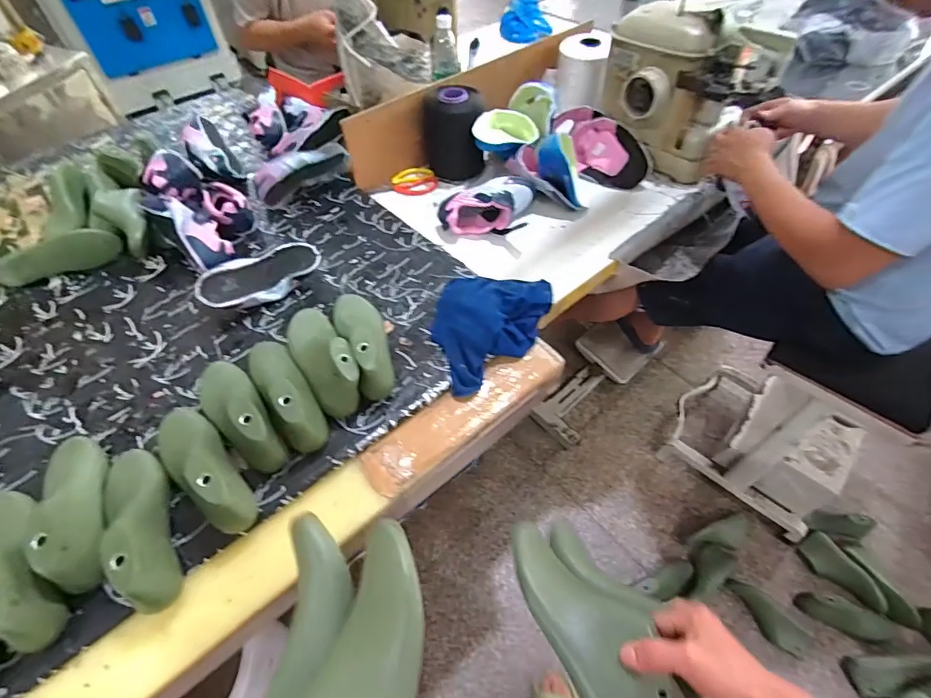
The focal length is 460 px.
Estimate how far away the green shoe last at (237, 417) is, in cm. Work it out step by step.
Edge pixels: (206, 368), (283, 466)
Real span ~ 17.0 cm
Span in the image = sqrt((283 - 206)**2 + (466 - 368)**2) = 125 px
Depth = focal length * real span / span in the image = 460 * 17.0 / 125 = 62.6 cm
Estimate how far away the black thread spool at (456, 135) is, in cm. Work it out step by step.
Edge pixels: (452, 85), (452, 183)
Real span ~ 22.5 cm
Span in the image = 183 - 85 = 98 px
Depth = focal length * real span / span in the image = 460 * 22.5 / 98 = 105.6 cm
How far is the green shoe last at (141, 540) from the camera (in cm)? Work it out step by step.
Edge pixels: (123, 452), (149, 613)
Real span ~ 19.1 cm
Span in the image = sqrt((149 - 123)**2 + (613 - 452)**2) = 163 px
Depth = focal length * real span / span in the image = 460 * 19.1 / 163 = 53.9 cm
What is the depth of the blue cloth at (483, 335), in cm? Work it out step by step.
Edge pixels: (436, 305), (552, 305)
Real span ~ 18.6 cm
Span in the image = 552 - 436 = 116 px
Depth = focal length * real span / span in the image = 460 * 18.6 / 116 = 73.8 cm
